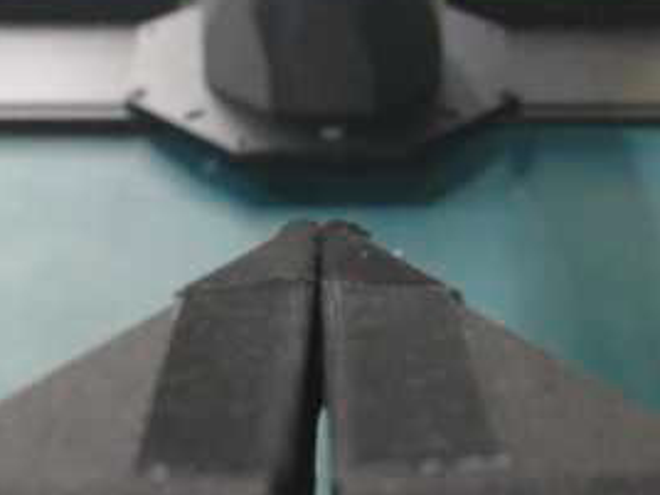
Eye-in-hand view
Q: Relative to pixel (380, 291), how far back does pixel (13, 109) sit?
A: roughly 63.6 cm
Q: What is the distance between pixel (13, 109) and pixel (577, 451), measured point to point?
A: roughly 69.6 cm
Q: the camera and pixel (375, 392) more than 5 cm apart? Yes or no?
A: yes
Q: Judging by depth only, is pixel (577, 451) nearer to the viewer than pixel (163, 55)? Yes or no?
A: yes
